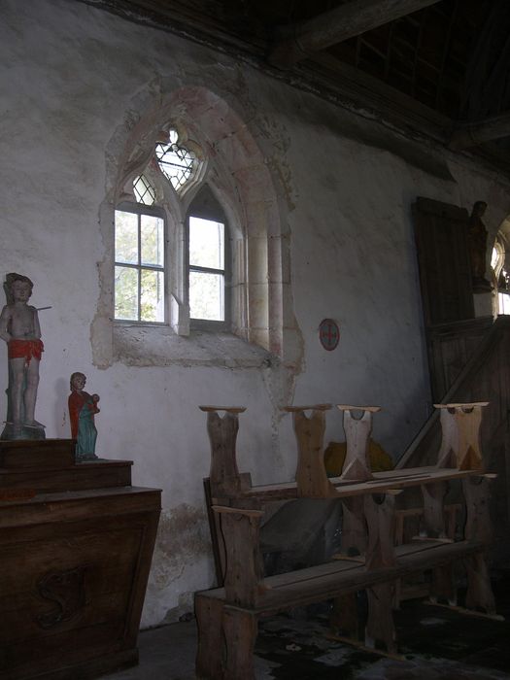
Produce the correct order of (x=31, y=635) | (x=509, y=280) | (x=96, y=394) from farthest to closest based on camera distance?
(x=509, y=280) > (x=96, y=394) > (x=31, y=635)

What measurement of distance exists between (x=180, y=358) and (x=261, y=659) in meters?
2.41

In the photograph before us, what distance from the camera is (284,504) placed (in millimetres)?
6430

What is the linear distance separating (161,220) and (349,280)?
2.20 m

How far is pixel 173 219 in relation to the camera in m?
6.51

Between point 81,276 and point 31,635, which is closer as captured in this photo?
point 31,635

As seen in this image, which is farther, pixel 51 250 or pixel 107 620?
pixel 51 250

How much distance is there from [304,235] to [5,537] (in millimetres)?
4363

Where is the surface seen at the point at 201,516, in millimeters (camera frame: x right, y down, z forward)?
(-438, 1445, 5926)

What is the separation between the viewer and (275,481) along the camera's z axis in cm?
657

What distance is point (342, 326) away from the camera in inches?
293

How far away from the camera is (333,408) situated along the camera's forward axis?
719cm

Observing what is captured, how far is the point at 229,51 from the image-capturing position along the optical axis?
6.72m

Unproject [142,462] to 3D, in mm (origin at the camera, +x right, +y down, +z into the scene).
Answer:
(-868, 947, 5570)

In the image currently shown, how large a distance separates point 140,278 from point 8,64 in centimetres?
196

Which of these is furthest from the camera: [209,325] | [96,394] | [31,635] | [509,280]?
[509,280]

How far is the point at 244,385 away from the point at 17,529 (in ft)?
9.61

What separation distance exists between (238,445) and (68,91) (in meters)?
3.19

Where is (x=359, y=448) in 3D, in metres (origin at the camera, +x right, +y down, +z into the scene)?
(0.73, 0.75, 5.04)

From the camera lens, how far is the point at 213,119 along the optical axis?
672 cm

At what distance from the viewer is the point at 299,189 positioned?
7168 mm

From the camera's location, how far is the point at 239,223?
705cm

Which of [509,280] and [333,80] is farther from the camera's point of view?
[509,280]
